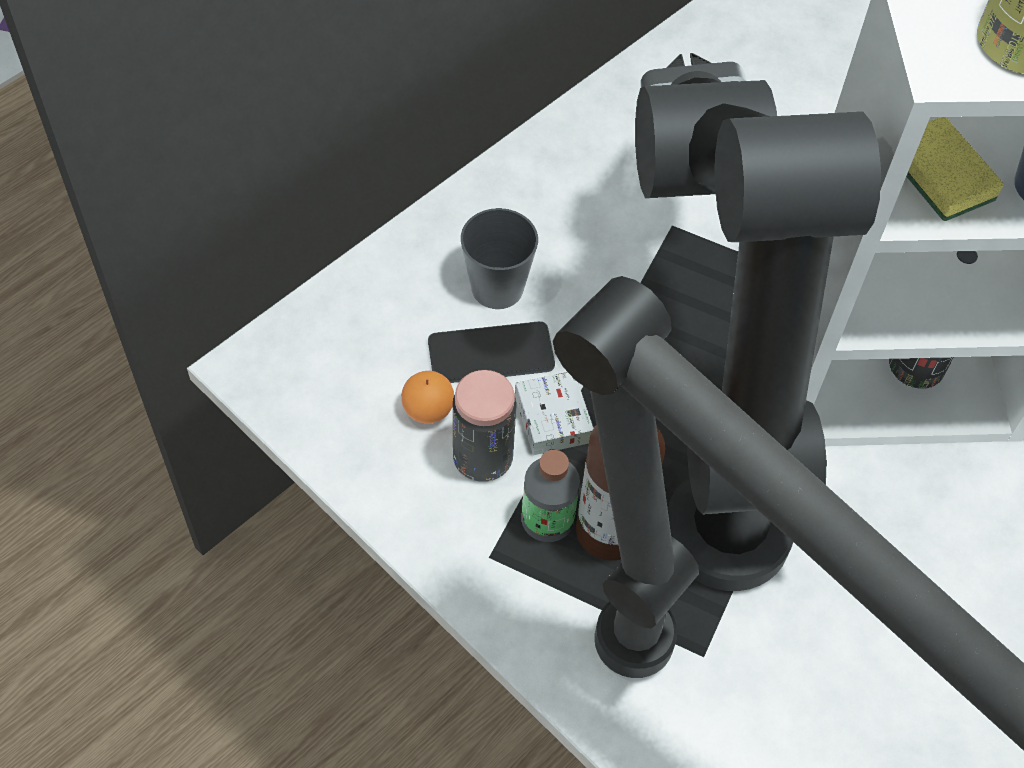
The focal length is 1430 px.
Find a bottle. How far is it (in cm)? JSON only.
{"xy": [550, 497], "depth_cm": 148.6}
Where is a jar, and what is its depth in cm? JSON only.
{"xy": [483, 425], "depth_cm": 149.7}
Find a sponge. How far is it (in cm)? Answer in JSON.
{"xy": [951, 172], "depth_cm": 132.7}
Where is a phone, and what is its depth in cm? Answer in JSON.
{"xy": [492, 350], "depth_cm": 168.7}
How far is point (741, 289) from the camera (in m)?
1.28
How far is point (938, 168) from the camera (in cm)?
132.9
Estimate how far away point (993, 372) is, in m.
1.68
